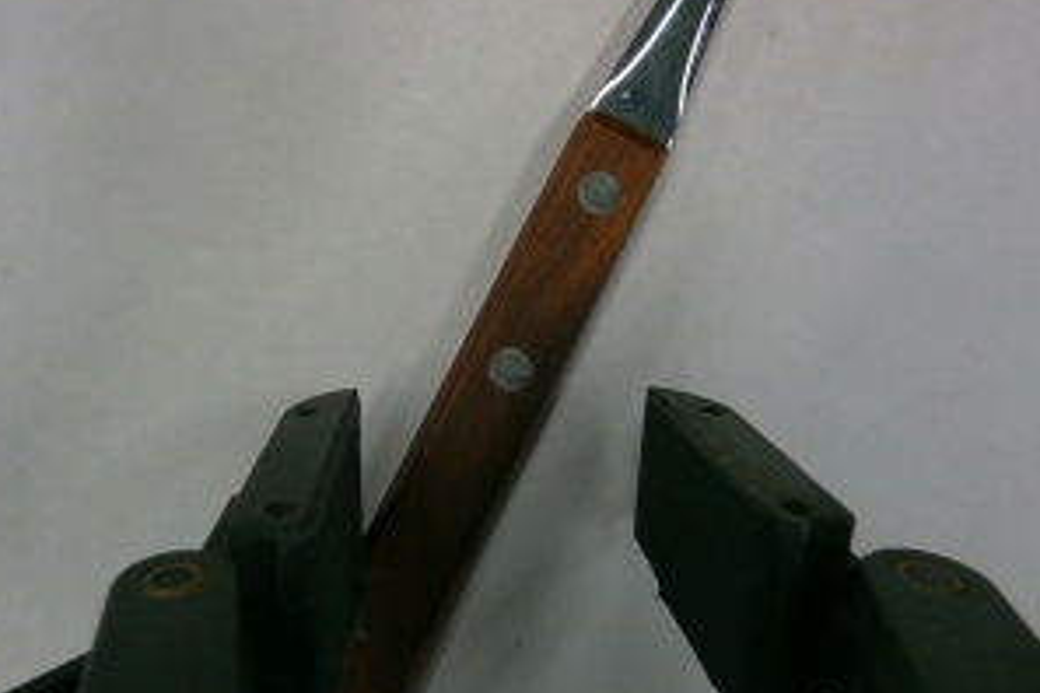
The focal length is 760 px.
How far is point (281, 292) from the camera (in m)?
0.115
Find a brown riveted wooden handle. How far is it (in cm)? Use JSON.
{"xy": [474, 439], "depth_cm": 10.8}
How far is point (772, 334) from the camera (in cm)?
11.4
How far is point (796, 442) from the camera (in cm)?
11.5
